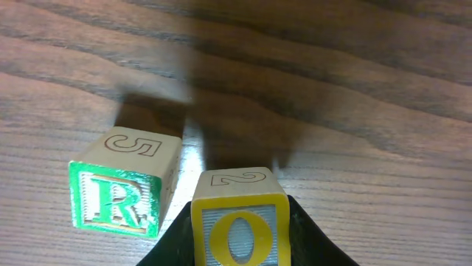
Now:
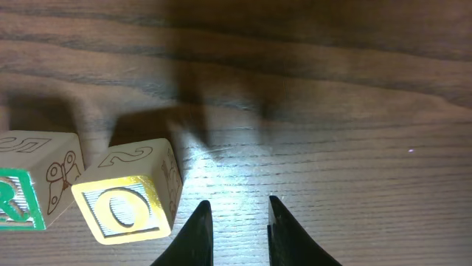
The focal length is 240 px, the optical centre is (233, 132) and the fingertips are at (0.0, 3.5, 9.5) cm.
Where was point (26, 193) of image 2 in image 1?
[153, 200]
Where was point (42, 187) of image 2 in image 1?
[163, 195]
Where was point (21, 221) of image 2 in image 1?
[135, 227]
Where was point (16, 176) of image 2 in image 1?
[145, 182]
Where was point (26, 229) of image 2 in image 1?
[137, 235]
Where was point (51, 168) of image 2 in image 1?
[169, 175]
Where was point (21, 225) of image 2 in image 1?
[134, 231]
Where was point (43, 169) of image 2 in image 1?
[167, 176]
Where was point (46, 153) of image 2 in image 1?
[168, 159]
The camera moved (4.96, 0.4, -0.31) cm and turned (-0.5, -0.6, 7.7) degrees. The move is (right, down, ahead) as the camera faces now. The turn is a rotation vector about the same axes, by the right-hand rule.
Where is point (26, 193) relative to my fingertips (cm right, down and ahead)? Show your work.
Match in image 1: (153, 200)
Lens distortion: small
With the camera's turn undone = (153, 200) rotated by (0.5, 0.6, -7.7) degrees = (166, 207)
Disparity in x = 166 - 26 = 140 px
Pixels from centre = 166 - 233 = -67 px
Depth = (focal length * move right - pixels from centre * move ahead) / disparity = (240 * 4.96 - (-67) * (-0.31)) / 140 = (1190.4 - 20.77) / 140 = 1169.63 / 140 = 8.4 cm
Right of the camera = (x - centre x) * depth / focal length = (26 - 233) * 8.4 / 240 = -7.2 cm
Down from the camera = (y - centre y) * depth / focal length = (193 - 132) * 8.4 / 240 = 2.1 cm
Offset = (right, down, depth) - fingertips = (-7.2, 2.1, 8.4) - (0.0, 3.5, 9.5) = (-7.2, -1.4, -1.1) cm
Between the fingers? no
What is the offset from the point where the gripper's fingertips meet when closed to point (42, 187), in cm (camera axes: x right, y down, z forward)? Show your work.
Match in image 1: (163, 195)
Lens distortion: small
With the camera's turn undone = (163, 195) rotated by (0.5, 0.6, -7.7) degrees = (175, 201)
Disparity in x = 175 - 42 = 133 px
Pixels from centre = 175 - 233 = -58 px
Depth = (focal length * move right - pixels from centre * move ahead) / disparity = (240 * 4.96 - (-58) * (-0.31)) / 133 = (1190.4 - 17.98) / 133 = 1172.42 / 133 = 8.8 cm
Right of the camera = (x - centre x) * depth / focal length = (42 - 233) * 8.8 / 240 = -7.0 cm
Down from the camera = (y - centre y) * depth / focal length = (187 - 132) * 8.8 / 240 = 2.0 cm
Offset = (right, down, depth) - fingertips = (-7.0, 2.0, 8.8) - (0.0, 3.5, 9.5) = (-7.0, -1.5, -0.7) cm
Between the fingers? no
